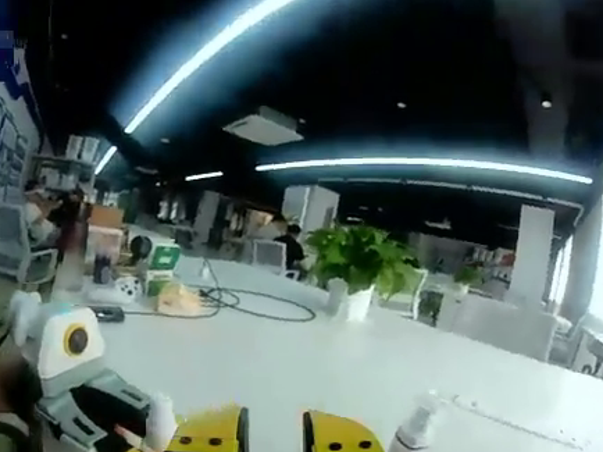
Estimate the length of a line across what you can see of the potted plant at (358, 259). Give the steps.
Actual size ~ 26.5 cm
Edges: (324, 286), (387, 237)
Apparent size = sqrt((387 - 324)**2 + (286 - 237)**2) = 80 px
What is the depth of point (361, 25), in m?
1.679
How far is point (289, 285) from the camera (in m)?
1.444
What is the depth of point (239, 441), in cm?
8.5
